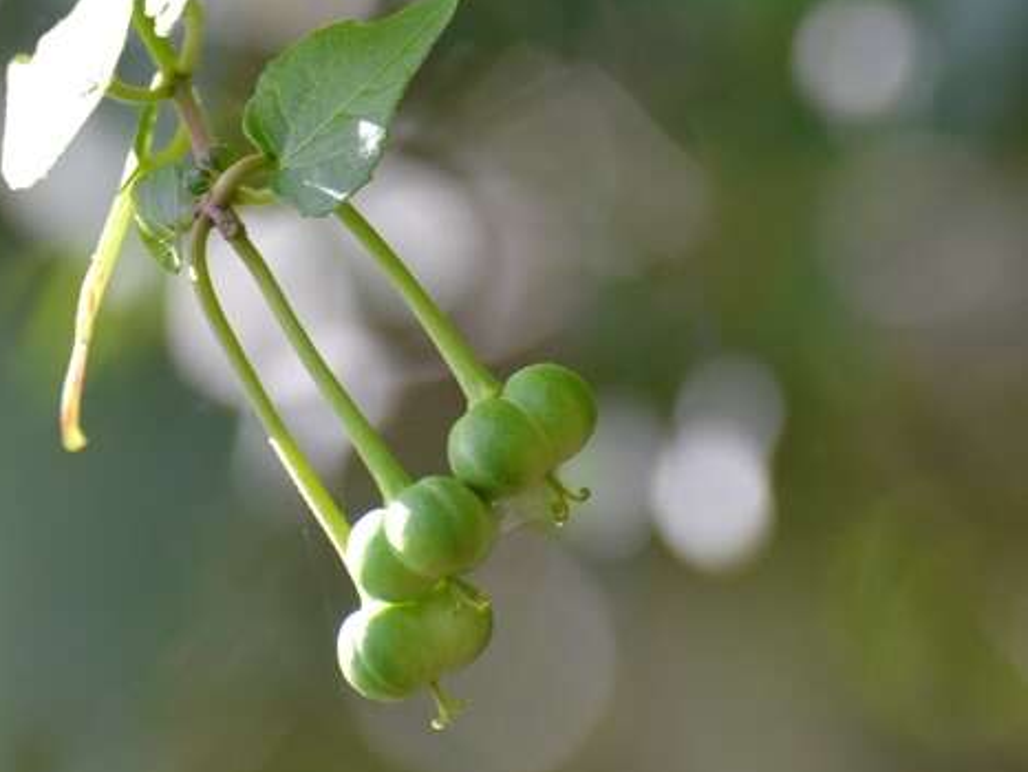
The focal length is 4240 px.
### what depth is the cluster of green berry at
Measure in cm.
33.3cm

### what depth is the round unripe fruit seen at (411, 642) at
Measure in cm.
34.0cm

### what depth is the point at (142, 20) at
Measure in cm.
34.6cm

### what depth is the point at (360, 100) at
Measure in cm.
33.9cm

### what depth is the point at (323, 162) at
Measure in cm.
33.9cm

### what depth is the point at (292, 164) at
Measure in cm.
34.2cm

